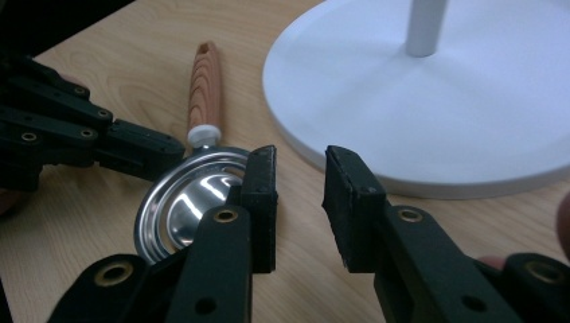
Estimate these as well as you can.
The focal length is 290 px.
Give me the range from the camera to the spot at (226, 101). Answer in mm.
211 mm.
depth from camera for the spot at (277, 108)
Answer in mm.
178 mm.
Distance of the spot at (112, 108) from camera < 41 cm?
Yes.
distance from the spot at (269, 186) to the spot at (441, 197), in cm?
9.4 cm.
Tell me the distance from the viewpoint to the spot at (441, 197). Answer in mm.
132 mm.
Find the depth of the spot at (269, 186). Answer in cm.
7.7 cm.
